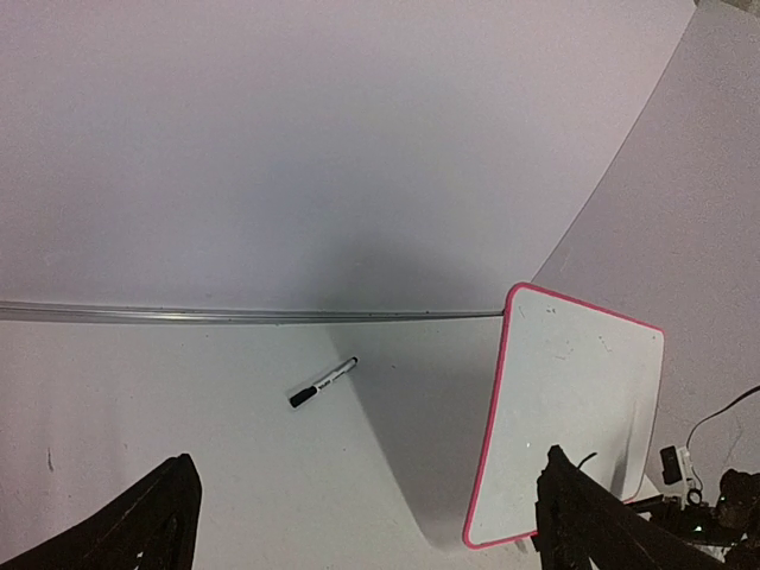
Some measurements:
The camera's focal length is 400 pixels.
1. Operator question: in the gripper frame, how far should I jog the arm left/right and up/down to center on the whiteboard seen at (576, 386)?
It's 0.239 metres to the right and 0.207 metres down.
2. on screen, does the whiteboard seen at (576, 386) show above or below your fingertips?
In the camera image, the whiteboard seen at (576, 386) is above the fingertips.
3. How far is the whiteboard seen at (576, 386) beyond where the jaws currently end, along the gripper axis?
About 0.262 metres.
